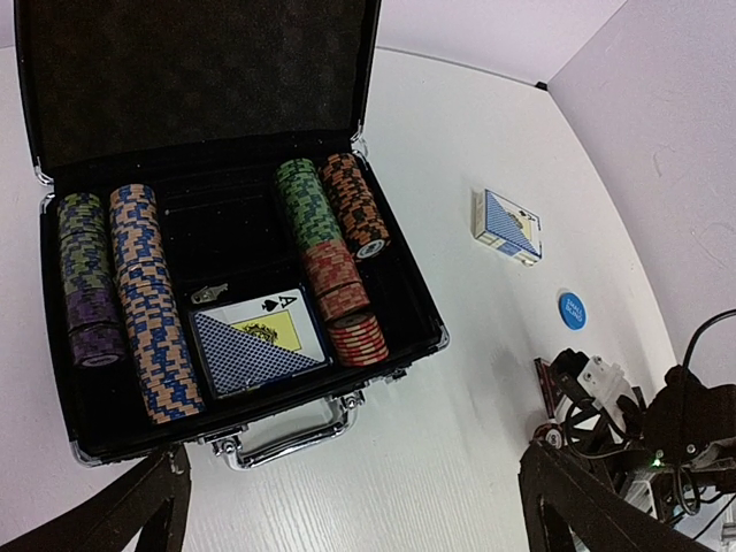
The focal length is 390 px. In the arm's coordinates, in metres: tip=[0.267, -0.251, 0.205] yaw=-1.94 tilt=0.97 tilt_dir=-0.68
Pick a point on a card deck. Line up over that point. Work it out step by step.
Card deck: at (260, 345)
Spot straight below the gripper: (246, 455)
Offset right in the image ≈ 0.001 m
Offset up in the image ≈ 0.080 m
Image right, in the arm's axes = (cos(yaw), sin(yaw)) = (cos(-1.94), sin(-1.94)) = (-0.361, -0.933)
Image up, in the arm's axes = (-sin(yaw), cos(yaw)) = (0.933, -0.361)
Move = offset right × image right + offset up × image up = 0.001 × (-0.361, -0.933) + 0.080 × (0.933, -0.361) = (0.074, -0.030) m
Target = tip + move = (0.267, -0.251) + (0.074, -0.030) = (0.341, -0.281) m
Distance to move = √(0.074² + (-0.030)²) = 0.080 m
Lined up to begin with (within 0.02 m)? 0.080 ≥ 0.02, so no
